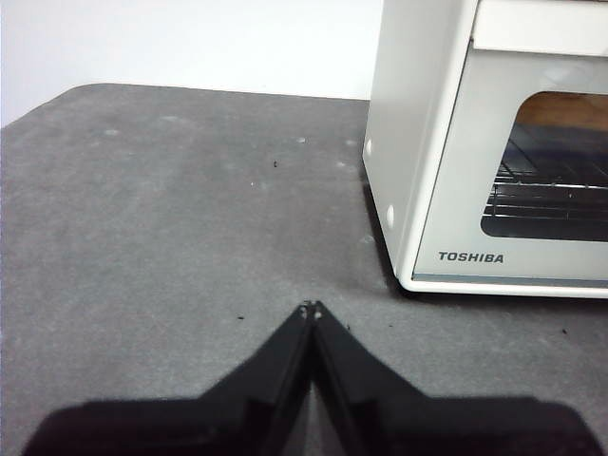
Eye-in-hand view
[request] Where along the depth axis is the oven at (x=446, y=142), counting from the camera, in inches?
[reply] 8.9 inches.
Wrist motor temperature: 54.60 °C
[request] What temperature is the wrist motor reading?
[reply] 54.60 °C
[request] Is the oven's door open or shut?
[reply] It's shut.
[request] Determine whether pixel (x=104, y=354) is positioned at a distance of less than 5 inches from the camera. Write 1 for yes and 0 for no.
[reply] 0
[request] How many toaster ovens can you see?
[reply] There is one toaster oven.
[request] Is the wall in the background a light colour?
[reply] Yes, it's white.
